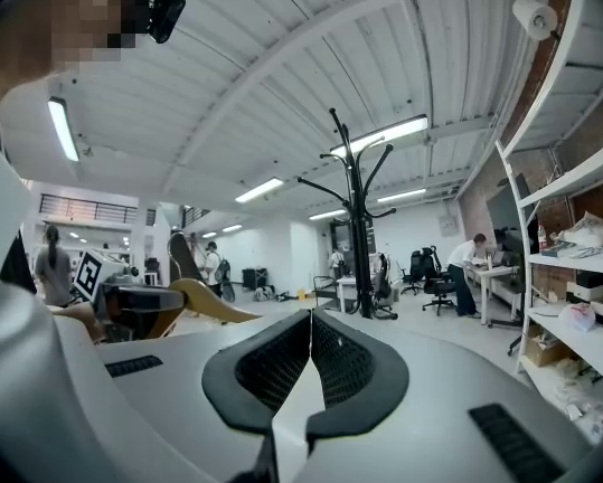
**Question:** How far away from the viewer does point (307, 176) sit?
**Answer:** I'd say 317 centimeters.

**Question:** Guess how far point (172, 179) is from the lens.
**Answer:** Looks like 255 centimeters.

**Question:** How far does the rack at (357, 223) lie from the point of view of this shot?
**Answer:** I'd say 54 centimeters.

